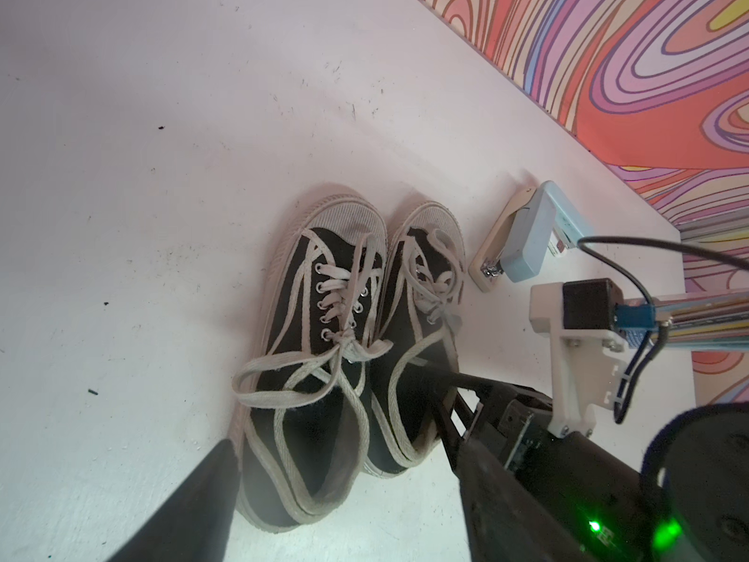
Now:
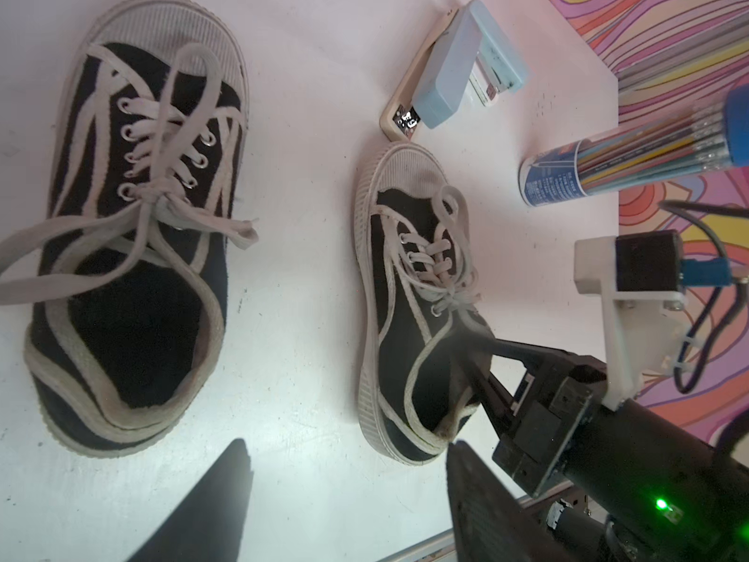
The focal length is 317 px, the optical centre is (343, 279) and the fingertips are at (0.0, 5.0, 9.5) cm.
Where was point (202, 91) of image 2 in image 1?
[364, 259]
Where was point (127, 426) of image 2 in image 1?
[310, 511]
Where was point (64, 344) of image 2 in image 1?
[277, 439]
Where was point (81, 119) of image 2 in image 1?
[296, 278]
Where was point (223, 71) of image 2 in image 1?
[376, 244]
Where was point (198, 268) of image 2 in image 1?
[359, 393]
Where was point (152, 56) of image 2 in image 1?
[339, 237]
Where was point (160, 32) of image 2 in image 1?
[345, 220]
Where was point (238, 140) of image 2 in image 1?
[380, 291]
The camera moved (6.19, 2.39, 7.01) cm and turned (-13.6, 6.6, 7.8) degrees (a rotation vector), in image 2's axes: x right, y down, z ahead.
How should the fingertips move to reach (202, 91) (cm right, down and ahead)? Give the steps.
Match in image 1: (364, 259)
Lens distortion: small
With the camera's turn undone = (364, 259) rotated by (13.6, -6.6, -7.8) degrees = (319, 181)
Shift in x = 319 - 202 = 117 px
Pixels from centre = 319 - 343 = -24 px
Depth = (focal length × move right - pixels from centre × move ahead) / shift = (317 × 6.19 - (-24) × 7.01) / 117 = (1962.23 - (-168.24)) / 117 = 2130.47 / 117 = 18.2 cm
Right of the camera ≈ -8.1 cm
Down from the camera ≈ -10.1 cm
From the fingertips = (right, down, depth) - fingertips = (-8.1, -10.1, 18.2) - (0.0, 5.0, 9.5) = (-8.1, -15.1, 8.7) cm
Would closing now pinch that exact spot? no
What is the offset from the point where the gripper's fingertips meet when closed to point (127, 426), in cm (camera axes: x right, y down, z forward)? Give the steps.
Match in image 1: (310, 511)
Lens distortion: small
With the camera's turn undone = (310, 511) rotated by (13.6, -6.6, -7.8) degrees = (303, 417)
Shift in x = 303 - 127 = 176 px
Pixels from centre = 303 - 343 = -40 px
Depth = (focal length × move right - pixels from centre × move ahead) / shift = (317 × 6.19 - (-40) × 7.01) / 176 = (1962.23 - (-280.4)) / 176 = 2242.63 / 176 = 12.7 cm
Right of the camera ≈ -8.7 cm
Down from the camera ≈ 5.6 cm
From the fingertips = (right, down, depth) - fingertips = (-8.7, 5.6, 12.7) - (0.0, 5.0, 9.5) = (-8.7, 0.6, 3.2) cm
Would closing now pinch that exact spot? no
